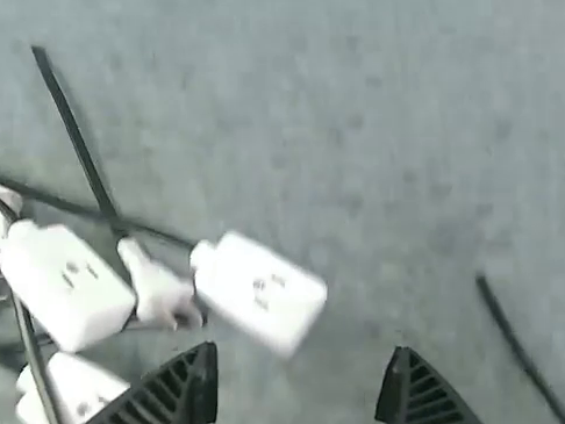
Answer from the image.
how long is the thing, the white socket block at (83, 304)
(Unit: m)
0.061m
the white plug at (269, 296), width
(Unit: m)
0.033m
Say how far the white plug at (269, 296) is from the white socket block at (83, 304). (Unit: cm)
7.1cm
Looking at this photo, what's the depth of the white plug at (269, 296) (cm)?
20.9cm
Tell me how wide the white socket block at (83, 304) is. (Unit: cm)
3.3cm
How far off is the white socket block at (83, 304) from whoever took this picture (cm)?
19.8cm
